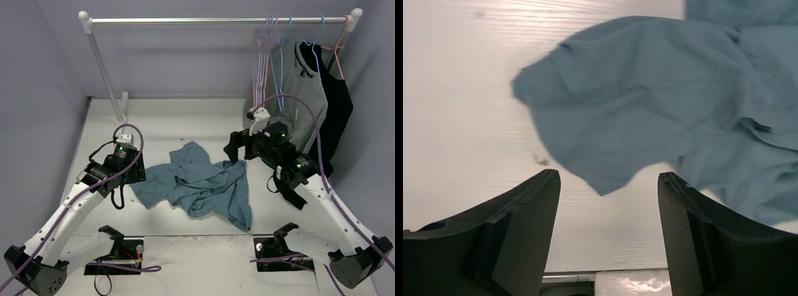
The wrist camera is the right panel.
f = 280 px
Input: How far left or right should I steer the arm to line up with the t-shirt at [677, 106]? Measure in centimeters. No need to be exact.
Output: Right: 7 cm
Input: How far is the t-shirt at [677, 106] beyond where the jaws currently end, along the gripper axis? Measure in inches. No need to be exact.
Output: 5 in
